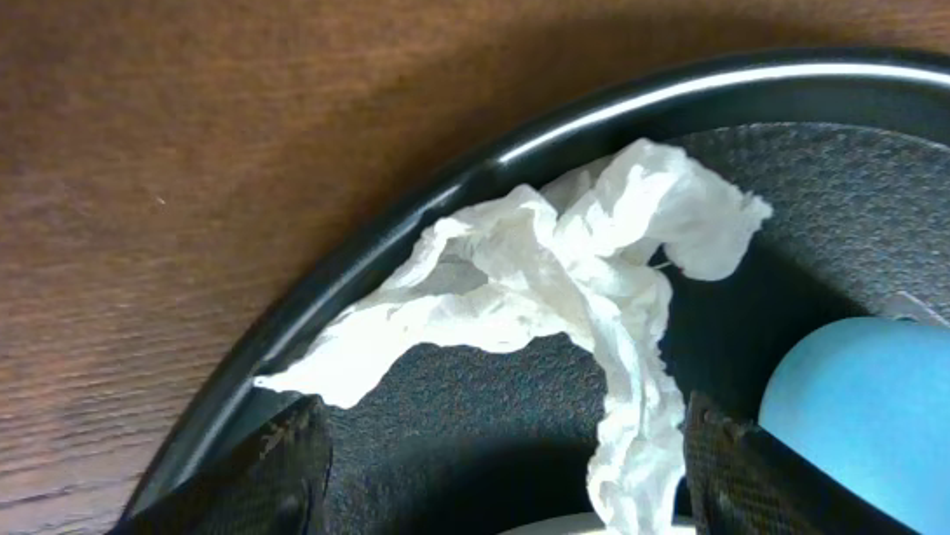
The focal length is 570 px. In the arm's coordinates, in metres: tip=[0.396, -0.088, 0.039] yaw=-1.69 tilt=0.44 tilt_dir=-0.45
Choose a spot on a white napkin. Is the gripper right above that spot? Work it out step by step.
White napkin: pixel (523, 270)
Going straight down, the gripper lands at: (480, 348)
Offset right in the image ~ 0.006 m
Offset up in the image ~ 0.024 m
Image right, in the arm's axes = (cos(yaw), sin(yaw)) = (cos(-1.69), sin(-1.69)) = (-0.119, -0.993)
Image up, in the arm's axes = (-sin(yaw), cos(yaw)) = (0.993, -0.119)
Move = offset right * image right + offset up * image up = 0.006 * (-0.119, -0.993) + 0.024 * (0.993, -0.119) = (0.023, -0.009) m
Target = tip + move = (0.396, -0.088) + (0.023, -0.009) = (0.419, -0.097) m
Length of the move = sqrt(0.023**2 + (-0.009)**2) = 0.025 m
Lined up (within 0.02 m)? 0.025 >= 0.02, so no
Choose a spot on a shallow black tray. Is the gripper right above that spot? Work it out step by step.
Shallow black tray: pixel (872, 135)
Going straight down, the gripper lands at: (480, 348)
Offset right in the image ~ 0.106 m
Offset up in the image ~ 0.056 m
Image right, in the arm's axes = (cos(yaw), sin(yaw)) = (cos(-1.69), sin(-1.69)) = (-0.119, -0.993)
Image up, in the arm's axes = (-sin(yaw), cos(yaw)) = (0.993, -0.119)
Move = offset right * image right + offset up * image up = 0.106 * (-0.119, -0.993) + 0.056 * (0.993, -0.119) = (0.043, -0.112) m
Target = tip + move = (0.396, -0.088) + (0.043, -0.112) = (0.439, -0.200) m
Length of the move = sqrt(0.043**2 + (-0.112)**2) = 0.120 m
Lined up (within 0.02 m)? 0.120 >= 0.02, so no
